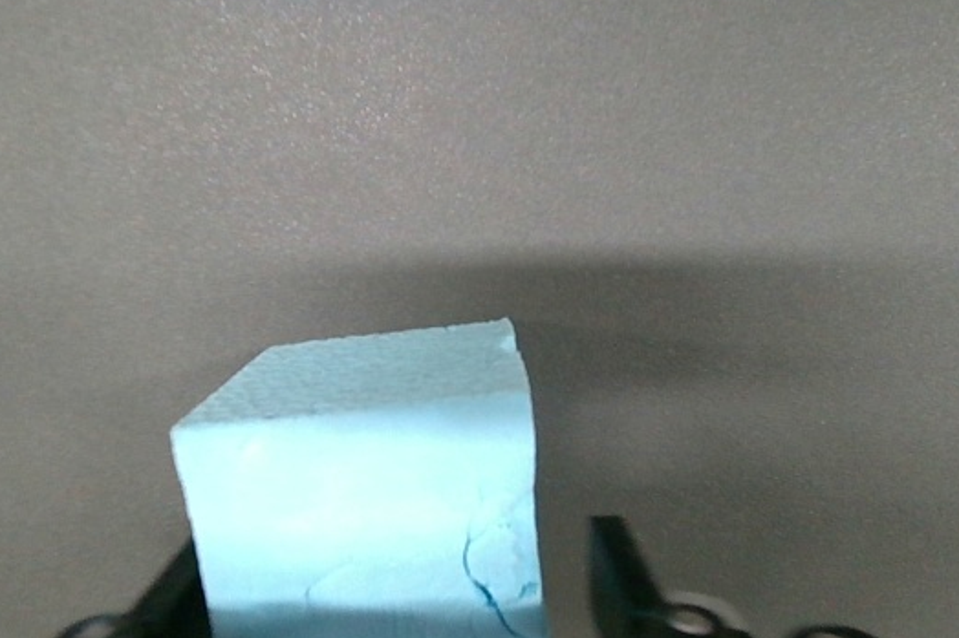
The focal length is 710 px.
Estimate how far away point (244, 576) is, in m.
0.107
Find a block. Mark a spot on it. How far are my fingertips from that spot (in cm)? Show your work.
Where the fingertips would meet: pixel (416, 573), depth ~ 16.4 cm
Block: pixel (355, 470), depth ~ 10.4 cm
Forward = object depth - fingertip depth = 10.4 - 16.4 = -6.0 cm
Right of the fingertips ~ -0.5 cm
Down from the fingertips ~ -3.8 cm
Straight-line distance = sqrt(forward**2 + right**2 + down**2) = sqrt((-6.0)**2 + (-0.5)**2 + (-3.8)**2) = 7.1 cm
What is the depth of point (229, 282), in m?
0.164
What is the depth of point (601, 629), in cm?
14.3
